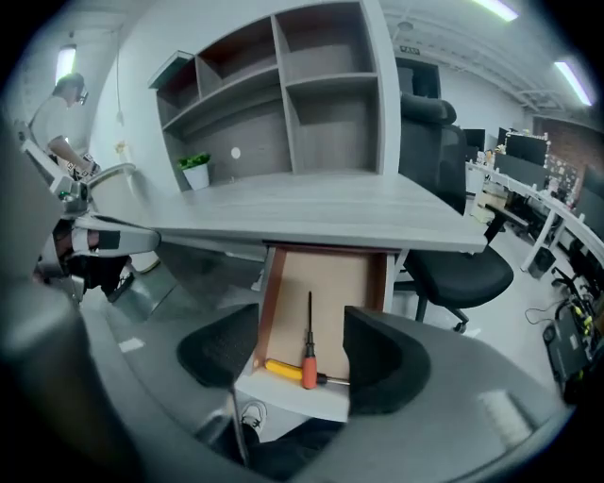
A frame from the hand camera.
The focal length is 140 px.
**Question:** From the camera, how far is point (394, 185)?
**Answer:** about 260 mm

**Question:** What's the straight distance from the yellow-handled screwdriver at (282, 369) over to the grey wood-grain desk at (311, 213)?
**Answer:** about 274 mm

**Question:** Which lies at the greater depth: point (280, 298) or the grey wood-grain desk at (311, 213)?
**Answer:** point (280, 298)

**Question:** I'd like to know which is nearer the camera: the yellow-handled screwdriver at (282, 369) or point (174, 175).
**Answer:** the yellow-handled screwdriver at (282, 369)

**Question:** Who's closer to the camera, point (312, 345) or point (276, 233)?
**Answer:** point (276, 233)

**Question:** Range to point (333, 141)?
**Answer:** about 443 mm

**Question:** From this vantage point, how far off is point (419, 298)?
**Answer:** about 597 mm

